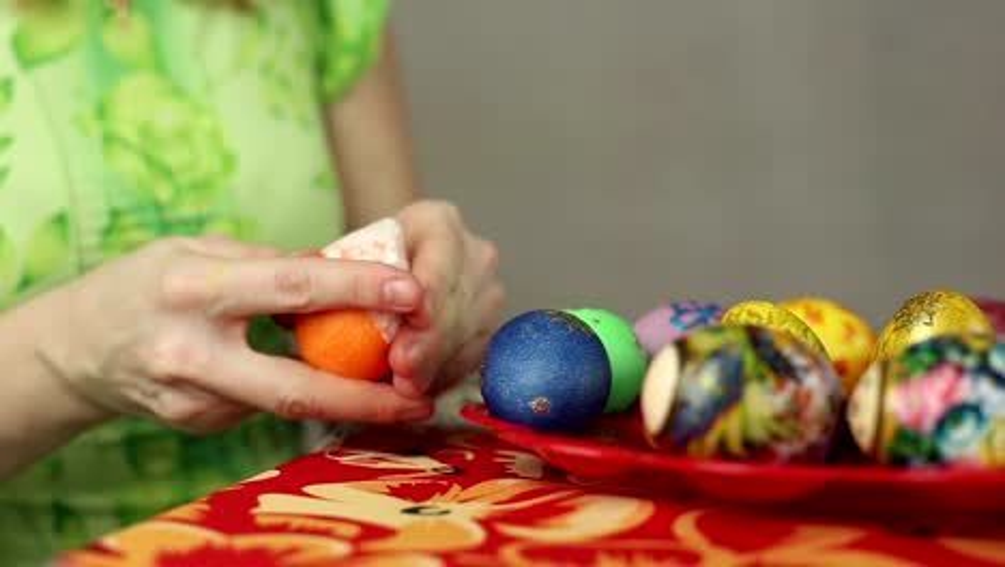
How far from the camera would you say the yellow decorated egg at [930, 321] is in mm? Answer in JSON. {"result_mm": 662}
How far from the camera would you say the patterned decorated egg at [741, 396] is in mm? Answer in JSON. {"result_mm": 585}
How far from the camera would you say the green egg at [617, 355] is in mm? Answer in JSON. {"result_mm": 692}
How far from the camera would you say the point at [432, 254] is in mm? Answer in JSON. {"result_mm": 776}
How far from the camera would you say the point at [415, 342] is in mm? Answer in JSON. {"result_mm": 718}
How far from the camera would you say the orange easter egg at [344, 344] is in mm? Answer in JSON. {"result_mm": 701}
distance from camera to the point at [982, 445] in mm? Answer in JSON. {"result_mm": 573}
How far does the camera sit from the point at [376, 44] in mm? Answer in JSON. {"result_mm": 1024}
